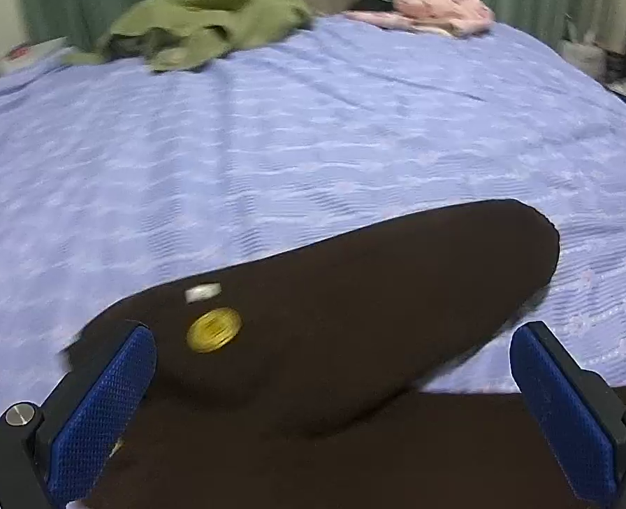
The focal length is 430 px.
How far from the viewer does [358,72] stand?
857 millimetres

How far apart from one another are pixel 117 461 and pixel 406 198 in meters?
0.451

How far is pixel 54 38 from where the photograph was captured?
176.2 centimetres

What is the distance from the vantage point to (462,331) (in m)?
0.382

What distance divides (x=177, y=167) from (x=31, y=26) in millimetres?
2007

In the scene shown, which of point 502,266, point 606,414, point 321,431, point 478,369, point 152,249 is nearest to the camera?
point 606,414

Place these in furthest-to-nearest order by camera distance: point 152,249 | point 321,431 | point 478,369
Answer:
1. point 152,249
2. point 478,369
3. point 321,431

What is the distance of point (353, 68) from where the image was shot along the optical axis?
2.854 feet

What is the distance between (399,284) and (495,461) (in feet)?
0.646

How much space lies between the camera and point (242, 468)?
1.008ft

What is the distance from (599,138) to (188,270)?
0.753 metres

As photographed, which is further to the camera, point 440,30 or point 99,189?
point 440,30

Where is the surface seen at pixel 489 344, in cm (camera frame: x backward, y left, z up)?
(-39.7, -17.3, -9.3)

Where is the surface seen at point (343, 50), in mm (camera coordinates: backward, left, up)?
(-965, -72, 495)

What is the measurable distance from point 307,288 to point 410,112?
454 millimetres

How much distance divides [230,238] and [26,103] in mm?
856

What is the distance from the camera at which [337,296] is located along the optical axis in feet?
1.363

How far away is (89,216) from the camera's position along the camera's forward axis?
1.786 ft

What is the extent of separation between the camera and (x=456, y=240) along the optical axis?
1.489ft

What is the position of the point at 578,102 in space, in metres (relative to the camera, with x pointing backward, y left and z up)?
(-0.771, -0.587, 0.320)

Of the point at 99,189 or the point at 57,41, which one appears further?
the point at 57,41

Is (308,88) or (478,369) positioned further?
(308,88)

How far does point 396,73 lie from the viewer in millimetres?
855
